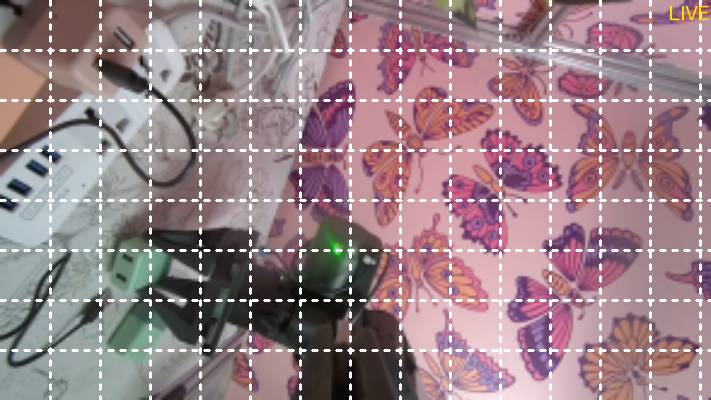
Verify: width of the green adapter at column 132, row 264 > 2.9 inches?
no
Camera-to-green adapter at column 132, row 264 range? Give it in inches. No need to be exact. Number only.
11
